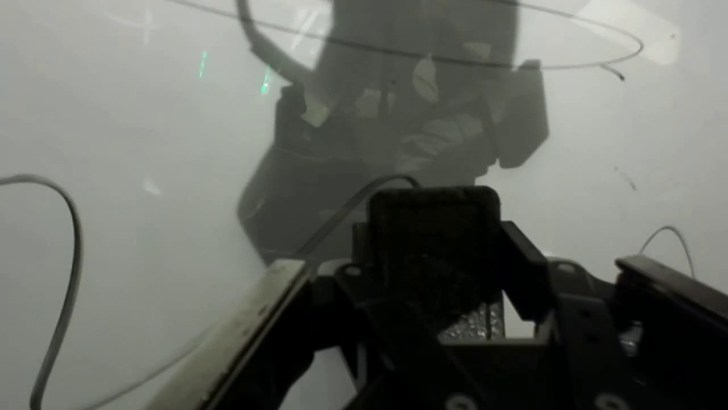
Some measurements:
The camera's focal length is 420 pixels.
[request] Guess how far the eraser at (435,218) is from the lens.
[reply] About 6.3in.
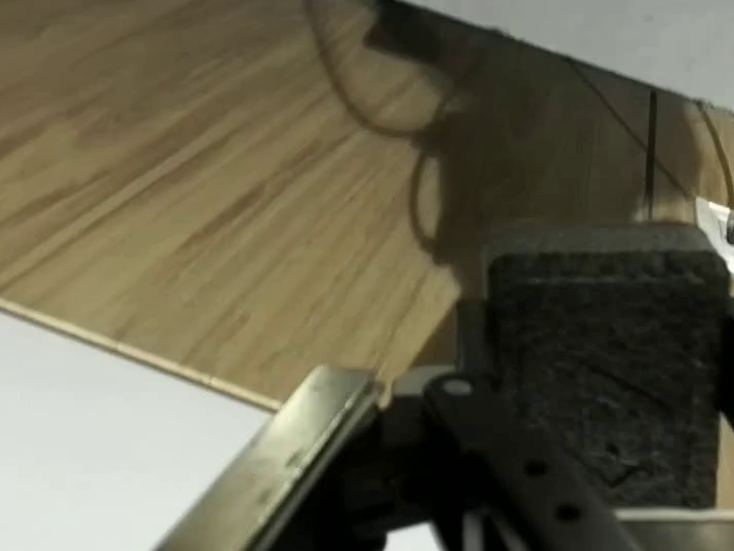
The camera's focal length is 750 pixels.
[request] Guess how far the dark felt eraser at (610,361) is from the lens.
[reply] About 6.0in.
